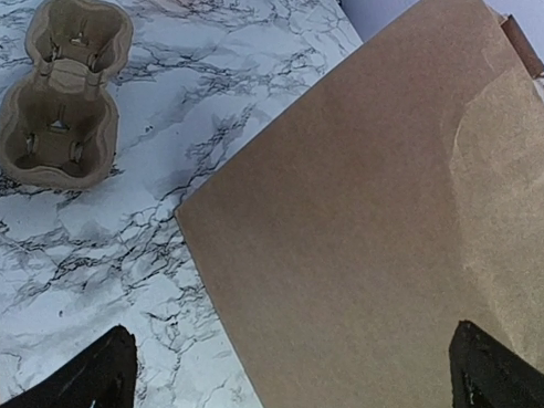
Is the brown pulp cup tray at pixel x=54, y=139 rightward of where the gripper currently is? Write 1 for yes and 0 for no.

0

From the fingertips, how far forward (along the gripper axis) is the brown pulp cup tray at pixel x=54, y=139 (mm)?

211 millimetres

